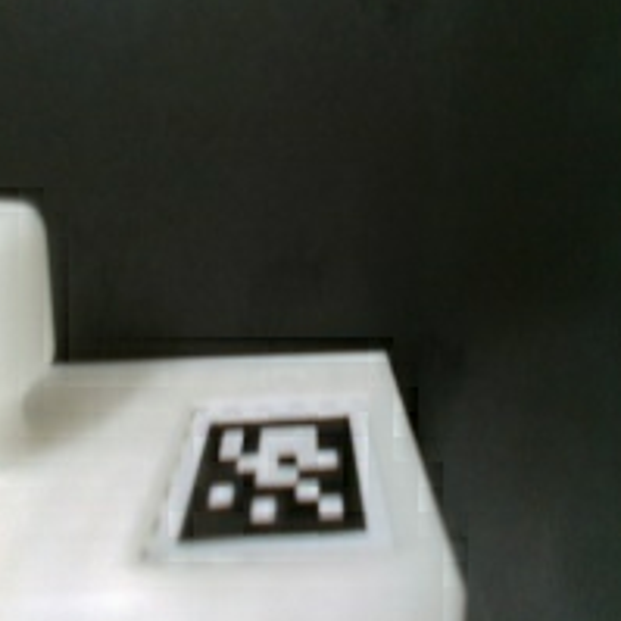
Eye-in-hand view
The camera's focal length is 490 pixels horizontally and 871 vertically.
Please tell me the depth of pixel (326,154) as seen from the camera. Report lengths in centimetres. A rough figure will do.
About 9 cm.
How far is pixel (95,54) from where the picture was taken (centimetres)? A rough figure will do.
That's 8 cm.
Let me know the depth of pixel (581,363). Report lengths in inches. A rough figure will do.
Maybe 4 in.
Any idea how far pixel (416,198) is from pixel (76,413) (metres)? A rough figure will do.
About 0.06 m apart.
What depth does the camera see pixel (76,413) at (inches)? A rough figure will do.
The camera is 3 in from pixel (76,413).
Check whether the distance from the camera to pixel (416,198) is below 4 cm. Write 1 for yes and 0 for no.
0
